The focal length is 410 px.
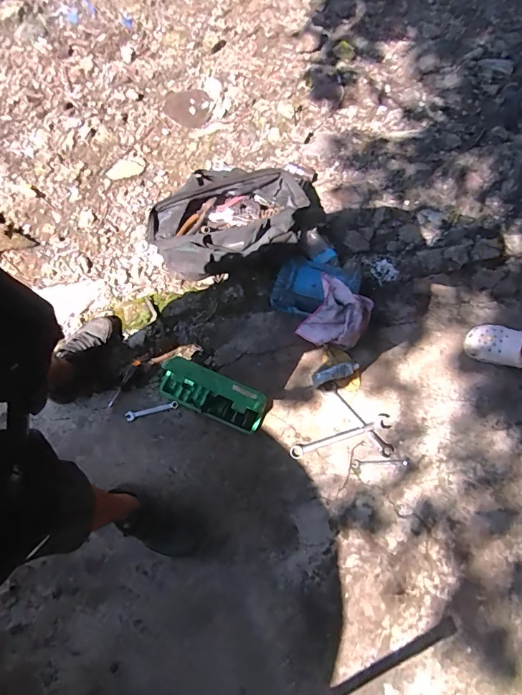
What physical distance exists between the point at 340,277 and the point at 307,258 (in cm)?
12.4

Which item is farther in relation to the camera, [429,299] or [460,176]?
[460,176]

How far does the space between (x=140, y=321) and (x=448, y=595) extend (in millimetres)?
1107

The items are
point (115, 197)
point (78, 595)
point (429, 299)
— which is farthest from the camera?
point (115, 197)

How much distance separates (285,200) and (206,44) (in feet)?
2.583

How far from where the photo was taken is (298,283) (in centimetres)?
119.8

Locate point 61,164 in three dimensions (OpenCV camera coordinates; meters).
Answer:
(-0.683, -0.627, 1.408)

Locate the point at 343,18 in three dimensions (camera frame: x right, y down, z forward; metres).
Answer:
(0.326, -1.304, 1.633)

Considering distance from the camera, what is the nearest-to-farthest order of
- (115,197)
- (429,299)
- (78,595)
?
(78,595), (429,299), (115,197)

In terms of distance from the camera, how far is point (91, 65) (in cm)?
154.8

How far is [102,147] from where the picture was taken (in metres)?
1.431

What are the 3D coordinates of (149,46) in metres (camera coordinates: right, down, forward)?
(-0.427, -1.153, 1.577)

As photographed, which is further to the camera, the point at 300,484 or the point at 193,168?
the point at 193,168

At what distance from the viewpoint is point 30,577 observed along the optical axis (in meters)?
1.047

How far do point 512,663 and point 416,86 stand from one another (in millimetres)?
1807

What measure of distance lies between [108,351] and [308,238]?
699 millimetres

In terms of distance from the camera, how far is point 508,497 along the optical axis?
109.4 centimetres

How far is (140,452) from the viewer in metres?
1.122

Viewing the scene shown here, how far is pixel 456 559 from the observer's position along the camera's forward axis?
3.475ft

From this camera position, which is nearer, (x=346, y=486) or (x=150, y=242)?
(x=346, y=486)

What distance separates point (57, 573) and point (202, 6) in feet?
6.696

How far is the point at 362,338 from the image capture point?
1174 mm

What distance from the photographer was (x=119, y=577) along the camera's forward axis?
3.427 feet
